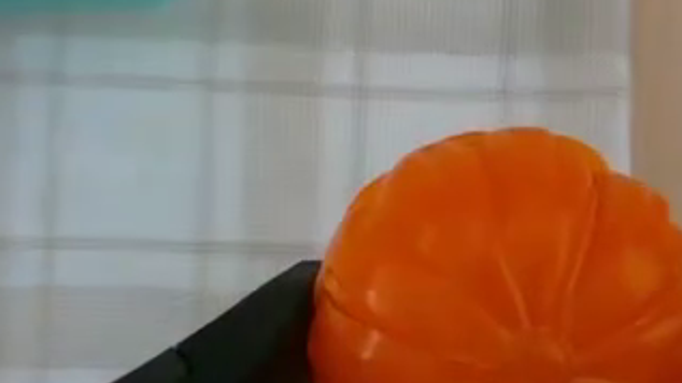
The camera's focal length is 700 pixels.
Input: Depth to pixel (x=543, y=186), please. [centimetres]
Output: About 8.0 centimetres
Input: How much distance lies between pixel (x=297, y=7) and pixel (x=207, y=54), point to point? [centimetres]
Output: About 2.4 centimetres
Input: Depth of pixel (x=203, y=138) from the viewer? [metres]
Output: About 0.170 metres
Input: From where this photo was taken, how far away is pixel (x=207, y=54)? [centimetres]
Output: About 17.0 centimetres
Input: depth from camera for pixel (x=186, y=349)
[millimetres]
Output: About 77 millimetres
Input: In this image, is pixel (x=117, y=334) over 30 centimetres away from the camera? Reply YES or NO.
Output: NO
